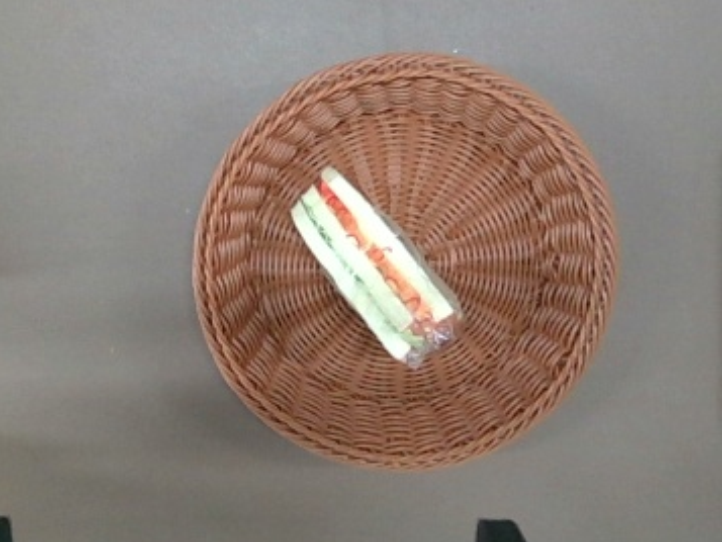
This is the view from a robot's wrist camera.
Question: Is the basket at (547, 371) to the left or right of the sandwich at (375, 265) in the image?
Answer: Right

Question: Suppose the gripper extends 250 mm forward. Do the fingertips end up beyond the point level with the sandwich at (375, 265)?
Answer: No

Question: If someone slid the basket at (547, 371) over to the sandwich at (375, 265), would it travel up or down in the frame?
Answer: Up

